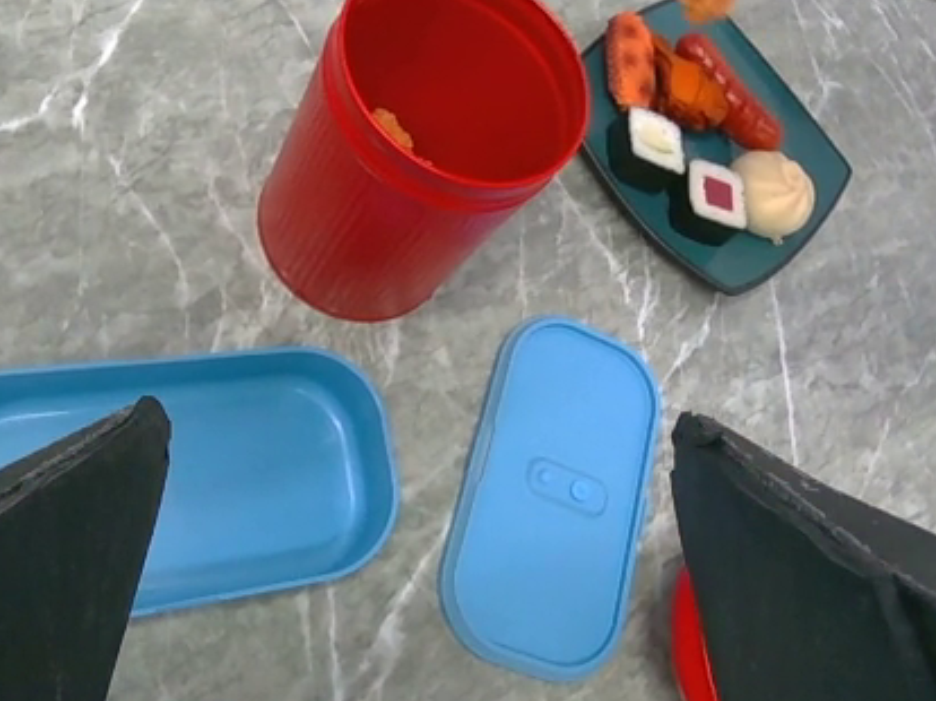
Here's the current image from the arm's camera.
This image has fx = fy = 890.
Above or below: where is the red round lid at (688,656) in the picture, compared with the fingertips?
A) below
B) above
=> A
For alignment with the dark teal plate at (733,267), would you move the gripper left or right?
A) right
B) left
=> A
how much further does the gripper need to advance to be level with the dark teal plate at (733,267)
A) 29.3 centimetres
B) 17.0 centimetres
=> A
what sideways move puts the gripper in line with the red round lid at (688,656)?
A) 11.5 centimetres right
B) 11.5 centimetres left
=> A
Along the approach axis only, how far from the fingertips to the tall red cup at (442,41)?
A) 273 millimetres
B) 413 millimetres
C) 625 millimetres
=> A
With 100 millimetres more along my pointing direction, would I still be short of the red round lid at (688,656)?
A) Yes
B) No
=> B
